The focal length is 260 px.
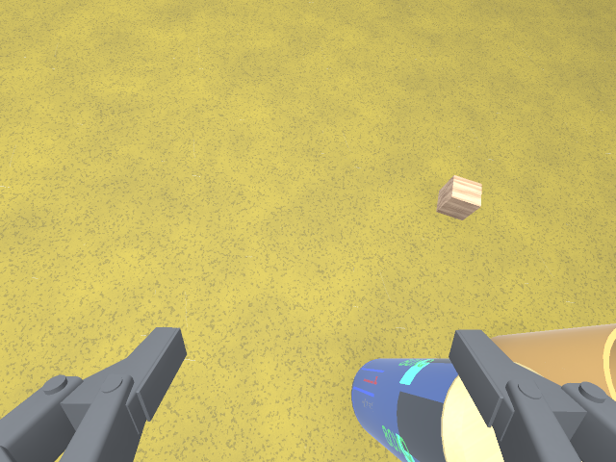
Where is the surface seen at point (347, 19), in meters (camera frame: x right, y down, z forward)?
(0.065, -0.344, 0.431)

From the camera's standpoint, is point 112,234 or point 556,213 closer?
point 112,234

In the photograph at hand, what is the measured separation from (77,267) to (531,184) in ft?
1.565

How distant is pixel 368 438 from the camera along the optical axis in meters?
0.192

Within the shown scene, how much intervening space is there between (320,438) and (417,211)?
0.221 m

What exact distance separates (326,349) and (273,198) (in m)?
0.150

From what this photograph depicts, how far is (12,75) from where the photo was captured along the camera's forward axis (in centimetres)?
31.1

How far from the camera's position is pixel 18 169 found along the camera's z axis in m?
0.259

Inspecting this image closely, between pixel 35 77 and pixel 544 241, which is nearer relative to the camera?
pixel 544 241

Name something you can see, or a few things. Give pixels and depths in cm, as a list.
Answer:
- can (422, 411): 10.2 cm
- cube (459, 197): 25.8 cm

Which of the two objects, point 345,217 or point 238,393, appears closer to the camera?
point 238,393

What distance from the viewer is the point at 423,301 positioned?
24.0cm

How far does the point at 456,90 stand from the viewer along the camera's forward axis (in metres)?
0.378

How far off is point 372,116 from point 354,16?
23.0 centimetres

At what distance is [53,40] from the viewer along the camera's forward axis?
343mm

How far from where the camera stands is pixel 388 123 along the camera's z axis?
335 mm

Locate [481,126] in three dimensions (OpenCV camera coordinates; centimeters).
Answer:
(22.9, -13.8, 35.0)

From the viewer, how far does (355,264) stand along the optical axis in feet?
0.818
